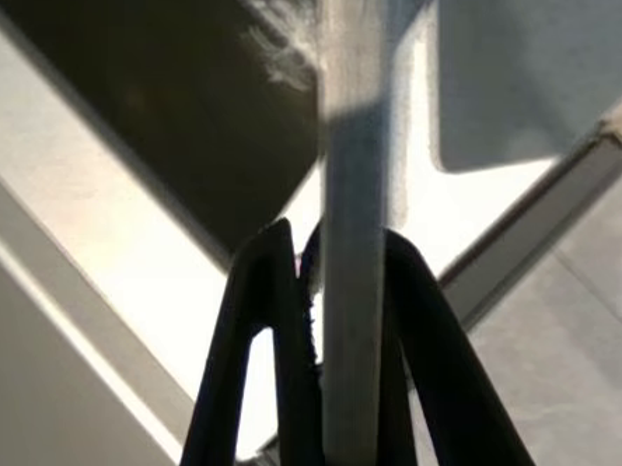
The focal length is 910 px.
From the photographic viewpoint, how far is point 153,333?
78.2cm

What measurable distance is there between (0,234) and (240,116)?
239 mm

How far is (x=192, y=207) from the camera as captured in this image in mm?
696

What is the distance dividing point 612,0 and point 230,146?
1.307 feet

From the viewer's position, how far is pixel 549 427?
1708 millimetres

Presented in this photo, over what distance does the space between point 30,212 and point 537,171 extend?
0.509 meters

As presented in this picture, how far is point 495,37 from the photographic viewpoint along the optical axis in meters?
0.446

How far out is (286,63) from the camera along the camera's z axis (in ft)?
2.664

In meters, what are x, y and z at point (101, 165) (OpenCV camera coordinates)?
(-0.167, -0.053, 0.710)

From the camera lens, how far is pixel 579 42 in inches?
16.61

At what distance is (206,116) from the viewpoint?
2.481 feet

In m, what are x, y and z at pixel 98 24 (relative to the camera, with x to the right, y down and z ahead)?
(-0.179, -0.174, 0.755)

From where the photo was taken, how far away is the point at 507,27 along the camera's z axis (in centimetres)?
44.0

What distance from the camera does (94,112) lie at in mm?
704

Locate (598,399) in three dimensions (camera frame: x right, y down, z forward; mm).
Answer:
(498, 292, 1609)
